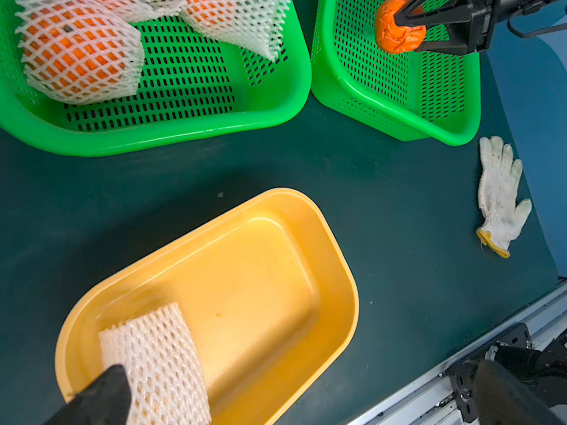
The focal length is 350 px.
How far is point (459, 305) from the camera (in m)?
0.514
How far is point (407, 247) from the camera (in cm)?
48.6
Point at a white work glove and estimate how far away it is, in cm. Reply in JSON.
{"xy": [506, 218], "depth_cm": 59.6}
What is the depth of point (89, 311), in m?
0.266
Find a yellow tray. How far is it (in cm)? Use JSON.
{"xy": [255, 276], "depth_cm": 36.7}
